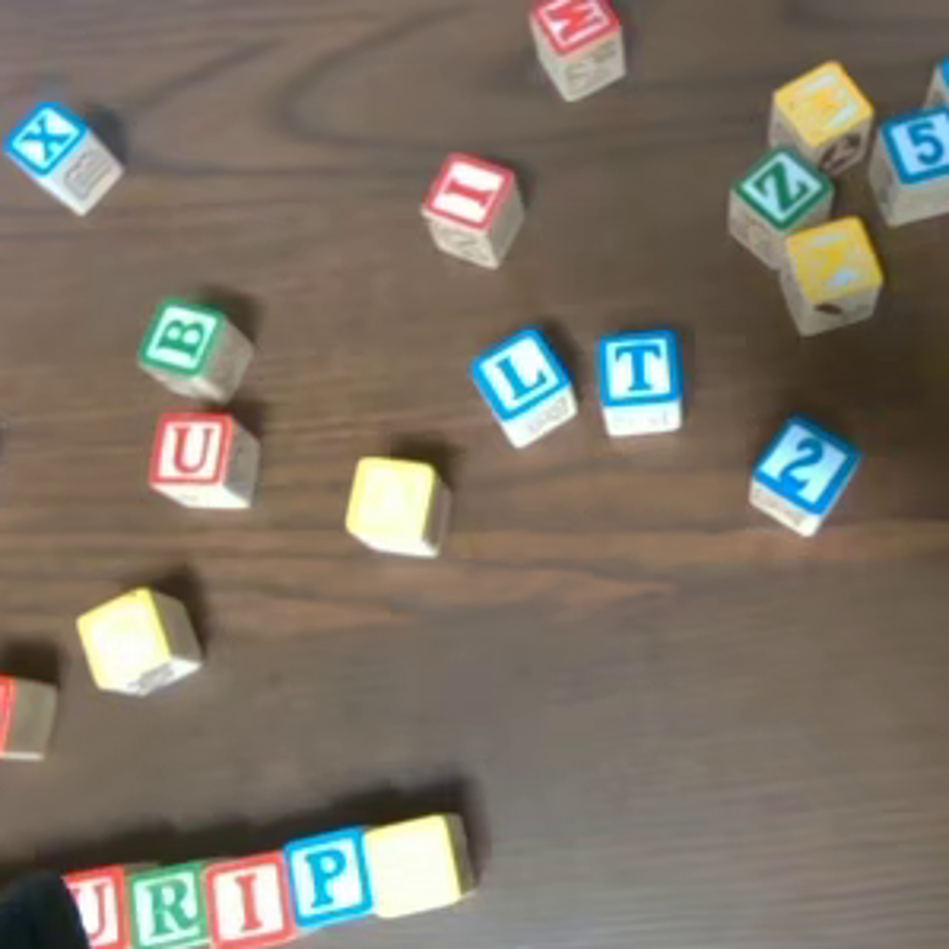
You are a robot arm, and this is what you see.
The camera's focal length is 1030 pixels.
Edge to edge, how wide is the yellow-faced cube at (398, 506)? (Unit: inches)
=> 1.5
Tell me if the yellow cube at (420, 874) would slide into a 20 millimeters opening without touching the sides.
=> No
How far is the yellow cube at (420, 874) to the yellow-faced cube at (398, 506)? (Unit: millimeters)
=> 135
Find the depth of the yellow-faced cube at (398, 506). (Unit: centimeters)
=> 39.0
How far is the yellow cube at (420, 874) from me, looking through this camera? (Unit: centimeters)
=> 36.0
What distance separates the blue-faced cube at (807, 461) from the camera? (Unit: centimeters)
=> 37.7
